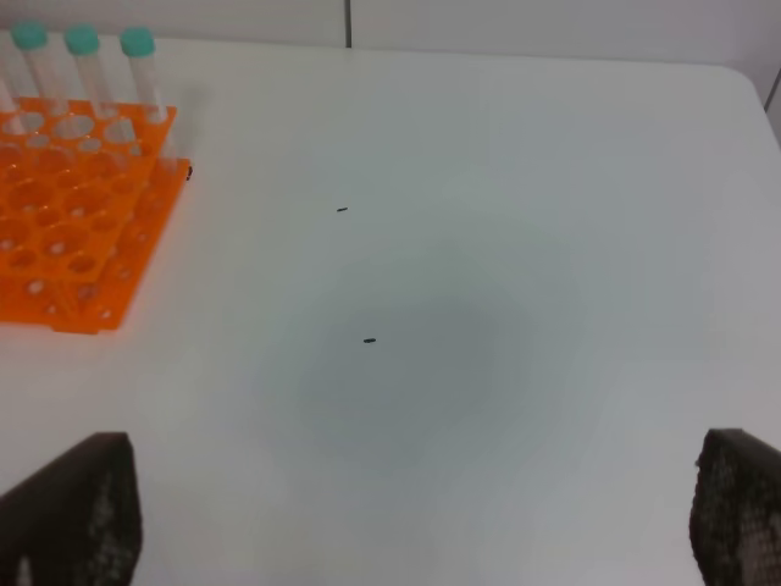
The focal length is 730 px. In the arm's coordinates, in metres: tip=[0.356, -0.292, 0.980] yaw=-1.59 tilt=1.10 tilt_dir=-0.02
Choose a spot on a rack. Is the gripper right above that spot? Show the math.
Rack: pixel (73, 233)
Spot straight below the gripper: below the picture
Error right in the picture ≈ -0.199 m
Error up in the picture ≈ 0.274 m
Picture right, in the arm's axes = (cos(yaw), sin(yaw)) = (cos(-1.59), sin(-1.59)) = (-0.019, -1.000)
Picture up, in the arm's axes = (-sin(yaw), cos(yaw)) = (1.000, -0.019)
Move = error right × picture right + error up × picture up = -0.199 × (-0.019, -1.000) + 0.274 × (1.000, -0.019) = (0.278, 0.194) m
Target = tip + move = (0.356, -0.292) + (0.278, 0.194) = (0.634, -0.098) m
Distance to move = √(0.278² + 0.194²) = 0.339 m
Lined up (within 0.02 m)? 0.339 ≥ 0.02, so no
